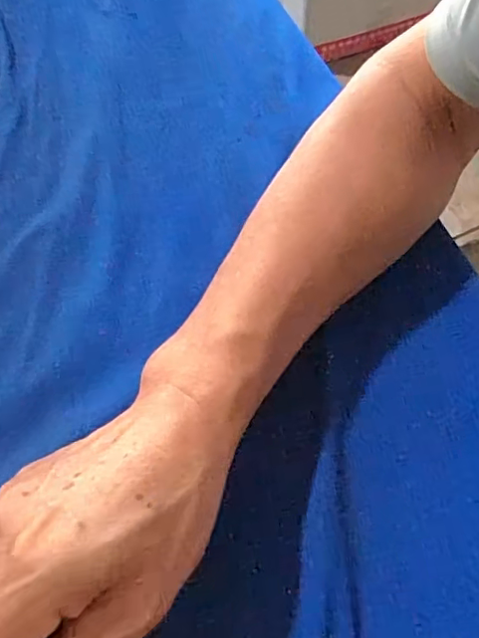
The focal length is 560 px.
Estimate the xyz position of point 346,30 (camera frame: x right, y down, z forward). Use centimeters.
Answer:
(23.6, -64.0, 113.7)

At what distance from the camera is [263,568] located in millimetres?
297

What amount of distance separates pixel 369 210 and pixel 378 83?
74 millimetres

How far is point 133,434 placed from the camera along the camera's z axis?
245 millimetres

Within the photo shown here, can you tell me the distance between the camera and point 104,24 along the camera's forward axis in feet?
1.370

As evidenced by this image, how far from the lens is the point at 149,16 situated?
0.424 m

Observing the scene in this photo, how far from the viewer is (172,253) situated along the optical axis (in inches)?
13.46

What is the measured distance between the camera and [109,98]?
1.279ft

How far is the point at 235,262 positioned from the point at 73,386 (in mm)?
109

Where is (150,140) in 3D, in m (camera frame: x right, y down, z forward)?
(-0.062, -0.127, 0.377)

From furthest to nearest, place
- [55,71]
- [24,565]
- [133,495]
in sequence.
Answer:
[55,71] > [133,495] > [24,565]

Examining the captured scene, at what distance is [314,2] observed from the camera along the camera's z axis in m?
1.046

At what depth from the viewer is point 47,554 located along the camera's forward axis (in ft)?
0.670

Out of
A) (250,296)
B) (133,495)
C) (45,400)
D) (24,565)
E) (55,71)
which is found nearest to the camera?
(24,565)

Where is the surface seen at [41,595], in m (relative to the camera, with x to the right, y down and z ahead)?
(-0.065, 0.089, 0.204)

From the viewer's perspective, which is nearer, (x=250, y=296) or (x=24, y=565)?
(x=24, y=565)

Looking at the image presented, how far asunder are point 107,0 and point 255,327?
335 millimetres

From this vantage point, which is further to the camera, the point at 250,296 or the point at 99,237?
the point at 99,237

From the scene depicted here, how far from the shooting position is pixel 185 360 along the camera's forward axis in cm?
26.7

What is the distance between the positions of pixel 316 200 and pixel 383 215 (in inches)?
1.57

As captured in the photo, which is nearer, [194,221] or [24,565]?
[24,565]

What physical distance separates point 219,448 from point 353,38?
3.868 ft
